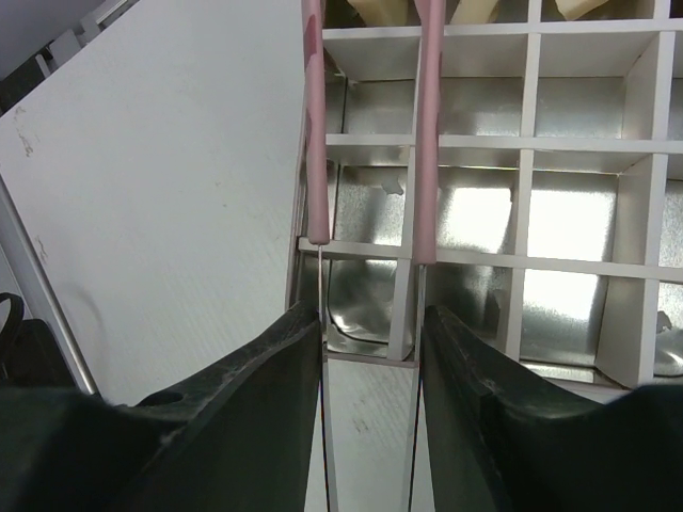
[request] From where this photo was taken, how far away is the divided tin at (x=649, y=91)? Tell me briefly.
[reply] Somewhere near 16.3 centimeters.
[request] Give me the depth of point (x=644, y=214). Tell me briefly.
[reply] Looks like 16.2 centimeters.
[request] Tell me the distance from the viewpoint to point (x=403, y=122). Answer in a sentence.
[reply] That's 23.4 centimeters.
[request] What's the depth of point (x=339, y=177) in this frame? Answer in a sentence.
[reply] It's 24.3 centimeters away.
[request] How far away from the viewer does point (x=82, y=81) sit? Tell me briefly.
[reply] Close to 30.8 centimeters.
